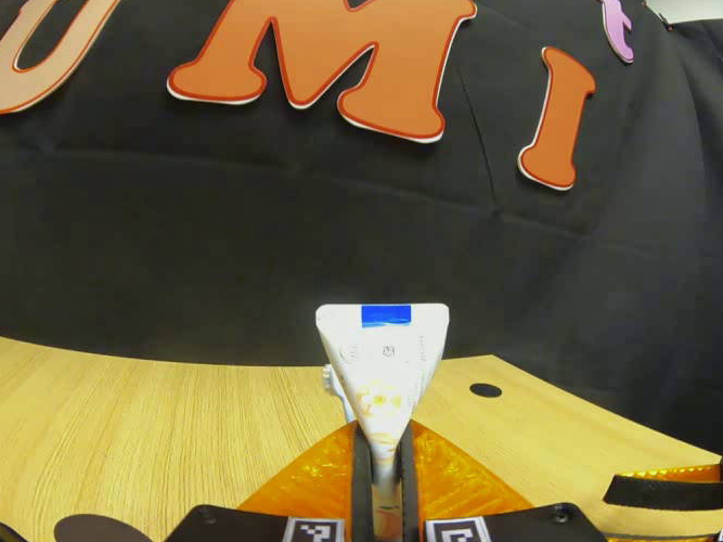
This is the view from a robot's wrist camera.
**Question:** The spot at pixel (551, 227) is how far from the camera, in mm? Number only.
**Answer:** 641

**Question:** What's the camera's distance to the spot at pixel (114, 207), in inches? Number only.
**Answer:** 14.1

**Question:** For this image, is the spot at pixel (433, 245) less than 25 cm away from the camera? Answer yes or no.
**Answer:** No

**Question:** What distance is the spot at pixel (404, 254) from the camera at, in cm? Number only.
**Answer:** 54.5

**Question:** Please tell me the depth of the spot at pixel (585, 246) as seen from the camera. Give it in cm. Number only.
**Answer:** 70.2

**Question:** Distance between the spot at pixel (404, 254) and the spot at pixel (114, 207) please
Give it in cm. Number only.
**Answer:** 43.6

